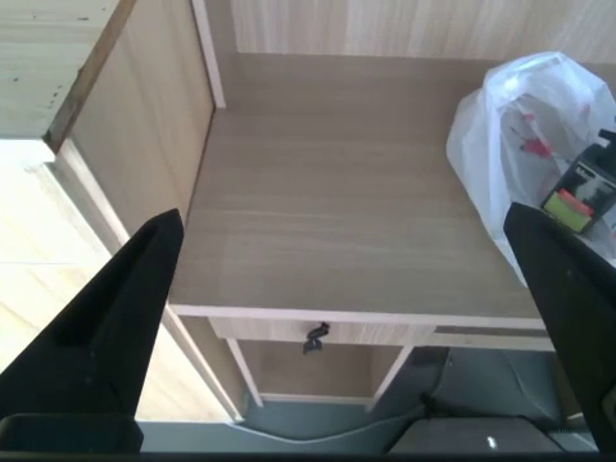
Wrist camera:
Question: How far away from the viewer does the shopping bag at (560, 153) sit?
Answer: 588 mm

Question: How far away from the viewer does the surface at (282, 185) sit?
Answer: 560 mm

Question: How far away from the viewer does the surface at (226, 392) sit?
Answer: 815 mm

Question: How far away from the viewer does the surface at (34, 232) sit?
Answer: 325 mm

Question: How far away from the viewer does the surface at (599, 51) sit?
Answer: 702 mm

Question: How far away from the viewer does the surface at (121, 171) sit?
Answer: 343 mm

